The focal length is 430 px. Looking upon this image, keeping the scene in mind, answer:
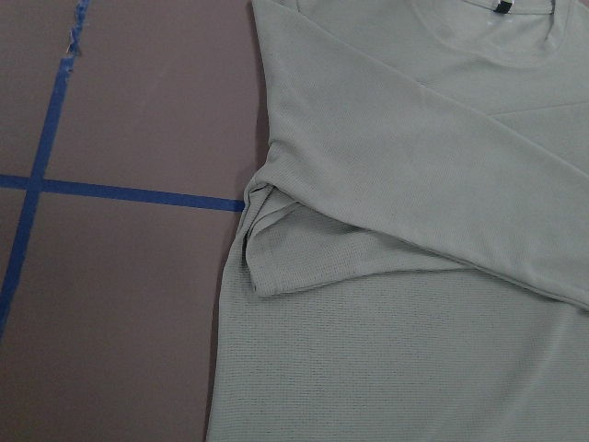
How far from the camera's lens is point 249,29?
0.395 metres

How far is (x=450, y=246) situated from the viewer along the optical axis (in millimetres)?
364

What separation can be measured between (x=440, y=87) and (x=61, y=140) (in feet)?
1.119

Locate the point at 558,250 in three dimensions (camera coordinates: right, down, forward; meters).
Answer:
(0.239, 0.025, 0.388)

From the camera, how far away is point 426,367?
0.332 meters

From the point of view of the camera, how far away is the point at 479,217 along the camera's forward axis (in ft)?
1.249

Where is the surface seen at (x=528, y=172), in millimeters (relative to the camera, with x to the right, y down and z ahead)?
(223, -49, 408)

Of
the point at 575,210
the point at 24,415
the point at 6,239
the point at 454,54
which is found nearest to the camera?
the point at 24,415

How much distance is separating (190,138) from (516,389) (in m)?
0.333

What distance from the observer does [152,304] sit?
0.308 metres

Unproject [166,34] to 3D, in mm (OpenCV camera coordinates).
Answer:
(-113, -166, 376)

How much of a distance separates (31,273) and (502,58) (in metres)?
0.474

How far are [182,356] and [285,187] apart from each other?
0.149m

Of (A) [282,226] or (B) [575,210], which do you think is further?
(B) [575,210]

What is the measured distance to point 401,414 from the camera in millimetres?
318

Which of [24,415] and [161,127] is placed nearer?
[24,415]

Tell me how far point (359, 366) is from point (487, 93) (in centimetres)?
29.7

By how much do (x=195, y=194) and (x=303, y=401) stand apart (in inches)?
6.90

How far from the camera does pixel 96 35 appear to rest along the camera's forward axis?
362mm

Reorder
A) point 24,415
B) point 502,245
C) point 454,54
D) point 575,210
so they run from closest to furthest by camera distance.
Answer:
point 24,415 < point 502,245 < point 575,210 < point 454,54

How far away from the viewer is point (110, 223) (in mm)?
319

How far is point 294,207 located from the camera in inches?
13.71

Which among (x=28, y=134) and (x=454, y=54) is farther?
(x=454, y=54)
